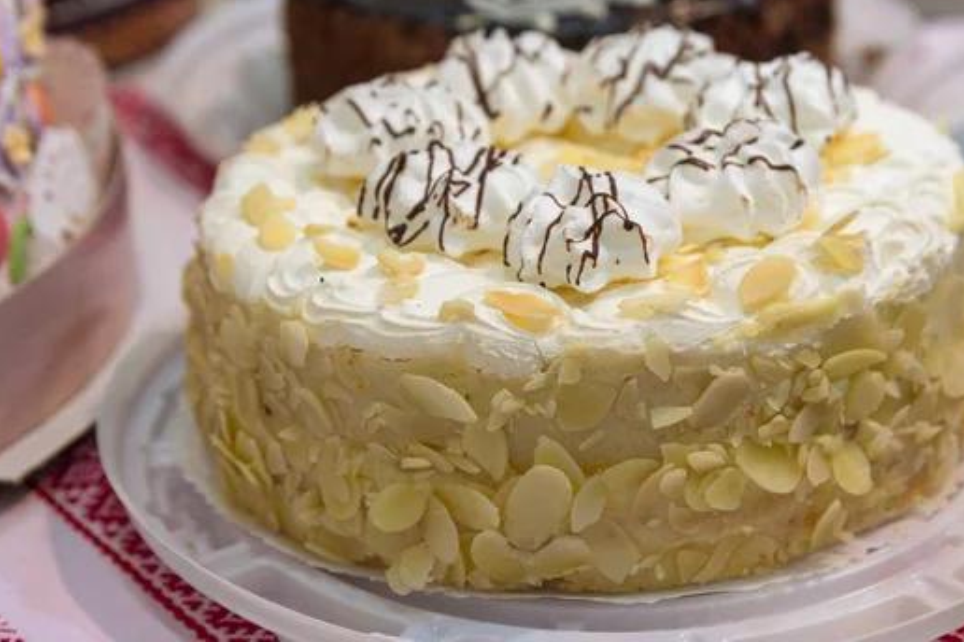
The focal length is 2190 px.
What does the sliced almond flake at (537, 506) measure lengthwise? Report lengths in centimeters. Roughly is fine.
about 2 centimeters

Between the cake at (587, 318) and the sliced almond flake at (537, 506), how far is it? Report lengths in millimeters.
about 53 millimeters

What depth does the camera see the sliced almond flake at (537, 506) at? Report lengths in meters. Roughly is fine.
about 0.59 meters

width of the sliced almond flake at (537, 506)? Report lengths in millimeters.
about 16 millimeters

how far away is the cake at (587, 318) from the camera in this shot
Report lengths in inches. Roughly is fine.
about 23 inches

